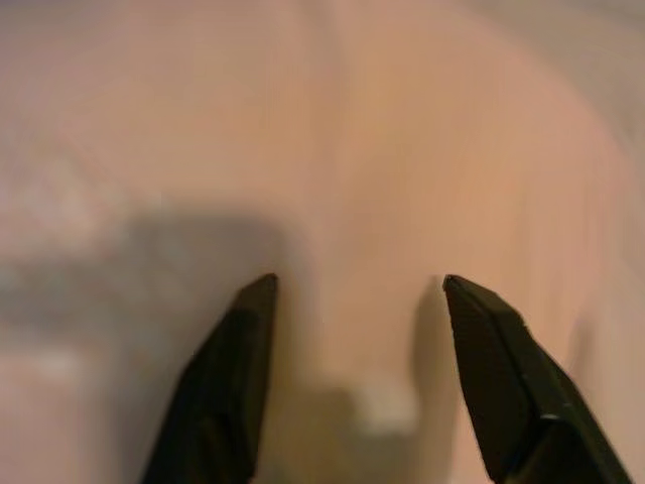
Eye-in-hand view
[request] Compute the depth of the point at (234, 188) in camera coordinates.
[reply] Around 10.8 cm.
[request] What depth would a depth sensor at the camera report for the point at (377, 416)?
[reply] Around 10.6 cm.
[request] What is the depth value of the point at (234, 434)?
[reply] Around 7.0 cm.
